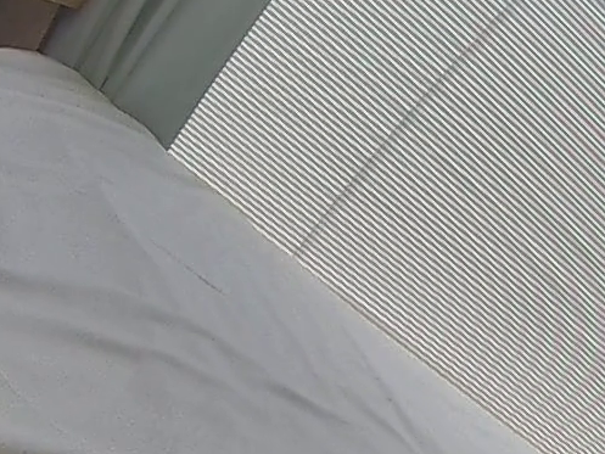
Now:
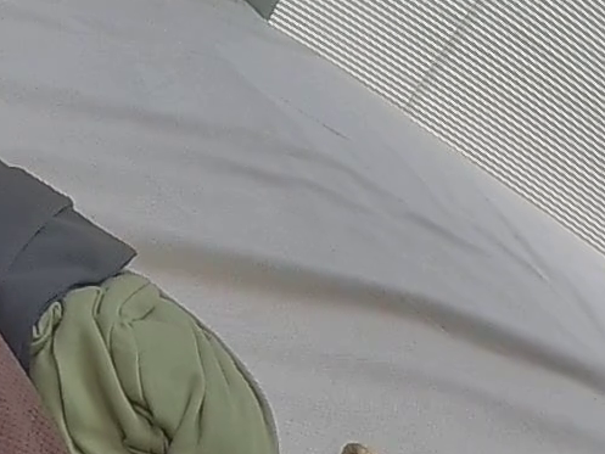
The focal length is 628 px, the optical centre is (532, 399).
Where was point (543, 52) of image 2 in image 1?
[445, 194]
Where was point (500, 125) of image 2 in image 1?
[399, 264]
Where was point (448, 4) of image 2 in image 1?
[354, 140]
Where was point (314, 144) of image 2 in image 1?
[186, 298]
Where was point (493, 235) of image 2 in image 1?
[371, 392]
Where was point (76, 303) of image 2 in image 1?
out of view
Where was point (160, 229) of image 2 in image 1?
out of view
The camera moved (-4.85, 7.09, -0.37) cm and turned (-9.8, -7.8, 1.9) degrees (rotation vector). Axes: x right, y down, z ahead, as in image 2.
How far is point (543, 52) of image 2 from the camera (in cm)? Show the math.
In image 1: (445, 194)
Lens distortion: too large to triangulate
Depth ≈ 107.4 cm
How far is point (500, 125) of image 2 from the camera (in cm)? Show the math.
In image 1: (399, 264)
Lens distortion: too large to triangulate
Depth ≈ 114.2 cm
